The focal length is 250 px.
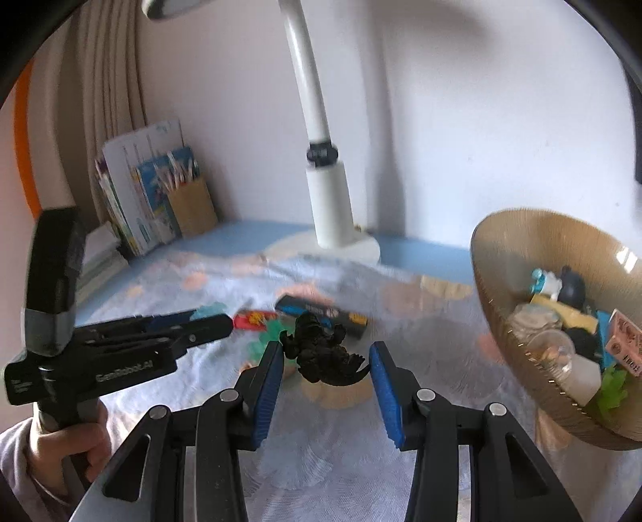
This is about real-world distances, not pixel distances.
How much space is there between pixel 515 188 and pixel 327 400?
0.304 metres

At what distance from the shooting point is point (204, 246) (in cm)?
46.0

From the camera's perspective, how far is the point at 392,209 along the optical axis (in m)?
0.336

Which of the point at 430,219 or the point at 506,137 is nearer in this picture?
the point at 506,137

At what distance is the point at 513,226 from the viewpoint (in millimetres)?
206

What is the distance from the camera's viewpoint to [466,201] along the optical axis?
26.7cm

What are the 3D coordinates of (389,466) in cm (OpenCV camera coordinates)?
(4.1, 11.1, 11.3)

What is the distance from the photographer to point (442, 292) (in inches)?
8.90

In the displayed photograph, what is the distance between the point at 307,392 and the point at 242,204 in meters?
0.453

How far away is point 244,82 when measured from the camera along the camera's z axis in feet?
1.113

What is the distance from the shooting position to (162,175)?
1.536 ft

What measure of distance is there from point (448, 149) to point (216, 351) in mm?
342

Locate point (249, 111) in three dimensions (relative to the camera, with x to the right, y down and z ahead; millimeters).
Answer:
(-131, -309, 371)

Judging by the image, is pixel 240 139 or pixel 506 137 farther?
pixel 240 139

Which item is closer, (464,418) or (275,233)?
(464,418)

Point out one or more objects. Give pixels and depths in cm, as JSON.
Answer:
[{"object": "tan woven bowl", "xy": [494, 281], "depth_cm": 18.4}]

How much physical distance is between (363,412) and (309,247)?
0.741 ft

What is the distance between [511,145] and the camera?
193mm
